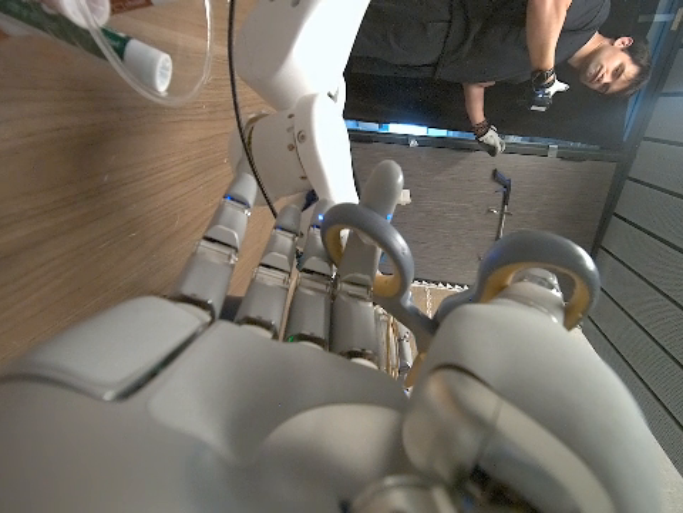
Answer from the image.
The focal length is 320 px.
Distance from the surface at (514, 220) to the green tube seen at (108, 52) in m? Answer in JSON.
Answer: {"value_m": 2.22}
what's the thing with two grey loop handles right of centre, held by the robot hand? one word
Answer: Scissors
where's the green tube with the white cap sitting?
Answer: It's on the wooden table, next to a loop of clear tubing.
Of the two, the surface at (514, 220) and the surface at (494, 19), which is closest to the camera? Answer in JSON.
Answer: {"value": "surface at (494, 19)"}
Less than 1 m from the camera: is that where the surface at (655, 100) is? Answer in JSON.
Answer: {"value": false}
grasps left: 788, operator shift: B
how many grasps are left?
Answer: 788 grasps
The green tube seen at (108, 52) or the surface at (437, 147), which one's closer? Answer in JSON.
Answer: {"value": "green tube seen at (108, 52)"}
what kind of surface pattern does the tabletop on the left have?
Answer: It has a brown wood-grain pattern.
